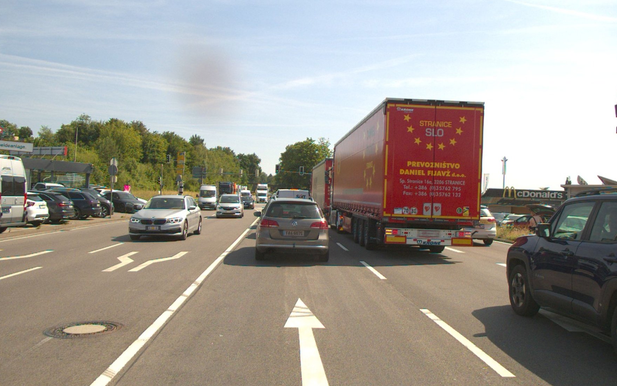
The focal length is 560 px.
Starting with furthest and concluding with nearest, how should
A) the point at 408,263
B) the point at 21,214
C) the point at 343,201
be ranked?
1. the point at 343,201
2. the point at 21,214
3. the point at 408,263

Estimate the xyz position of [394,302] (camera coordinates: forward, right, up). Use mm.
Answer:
(8279, 1272, -1527)

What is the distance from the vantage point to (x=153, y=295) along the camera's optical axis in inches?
334

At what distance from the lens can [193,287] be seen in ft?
30.0

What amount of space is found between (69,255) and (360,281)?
308 inches

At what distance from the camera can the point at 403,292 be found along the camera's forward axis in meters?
9.25

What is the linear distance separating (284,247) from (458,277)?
12.5 feet

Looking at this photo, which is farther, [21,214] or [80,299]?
[21,214]

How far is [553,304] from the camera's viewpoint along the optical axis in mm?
7006

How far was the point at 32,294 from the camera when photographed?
8.55 m

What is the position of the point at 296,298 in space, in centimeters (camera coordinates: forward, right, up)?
(851, -18, -151)

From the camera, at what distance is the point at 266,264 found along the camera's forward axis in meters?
12.6

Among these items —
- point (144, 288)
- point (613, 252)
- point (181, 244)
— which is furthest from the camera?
point (181, 244)

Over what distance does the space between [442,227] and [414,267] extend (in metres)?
3.69

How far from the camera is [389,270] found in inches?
478

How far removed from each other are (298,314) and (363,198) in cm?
1099

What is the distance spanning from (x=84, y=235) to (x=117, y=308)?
45.8 feet

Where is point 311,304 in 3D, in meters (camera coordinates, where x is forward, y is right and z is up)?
(7.97, 0.04, -1.50)

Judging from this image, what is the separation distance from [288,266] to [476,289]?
13.6 ft

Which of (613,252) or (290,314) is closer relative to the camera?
(613,252)

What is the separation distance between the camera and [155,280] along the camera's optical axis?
9.92m

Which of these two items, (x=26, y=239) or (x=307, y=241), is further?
(x=26, y=239)

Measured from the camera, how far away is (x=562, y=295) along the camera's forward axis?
663 cm
